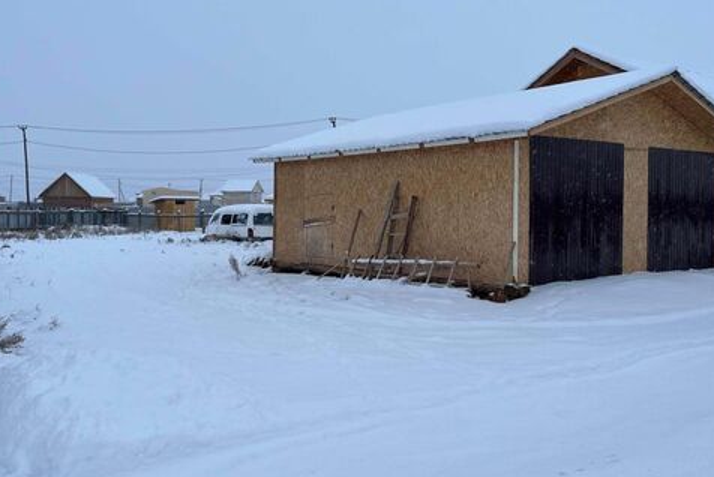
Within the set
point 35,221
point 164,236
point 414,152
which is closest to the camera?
point 414,152

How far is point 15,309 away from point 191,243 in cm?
1666

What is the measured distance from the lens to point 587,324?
374 inches

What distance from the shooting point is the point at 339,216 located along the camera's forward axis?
15.7 meters

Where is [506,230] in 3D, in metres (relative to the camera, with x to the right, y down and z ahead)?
(2.50, -0.14, 12.07)

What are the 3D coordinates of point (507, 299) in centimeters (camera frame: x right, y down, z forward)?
(238, 96, 1141)

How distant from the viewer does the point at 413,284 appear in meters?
12.9

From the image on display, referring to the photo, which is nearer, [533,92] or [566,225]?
[566,225]

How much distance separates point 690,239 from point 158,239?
70.9ft

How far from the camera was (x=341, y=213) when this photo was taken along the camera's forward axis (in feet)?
51.4

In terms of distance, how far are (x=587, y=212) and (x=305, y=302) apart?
5.23 metres

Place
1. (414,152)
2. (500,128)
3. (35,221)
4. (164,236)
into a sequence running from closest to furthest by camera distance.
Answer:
(500,128), (414,152), (164,236), (35,221)

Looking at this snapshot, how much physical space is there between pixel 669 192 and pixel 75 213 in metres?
37.7

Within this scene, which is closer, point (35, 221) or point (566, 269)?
point (566, 269)

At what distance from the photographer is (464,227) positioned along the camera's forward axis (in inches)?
506

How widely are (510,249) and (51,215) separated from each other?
37.5 m

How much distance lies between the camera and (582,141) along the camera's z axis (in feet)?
41.4

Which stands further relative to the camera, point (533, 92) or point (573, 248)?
point (533, 92)

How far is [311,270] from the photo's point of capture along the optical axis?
16.3 metres

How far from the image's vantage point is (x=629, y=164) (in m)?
13.6

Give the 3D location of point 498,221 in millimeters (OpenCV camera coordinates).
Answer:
(2406, -296, 12207)

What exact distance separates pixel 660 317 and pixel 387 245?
18.4 ft

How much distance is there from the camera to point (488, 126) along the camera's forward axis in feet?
39.1
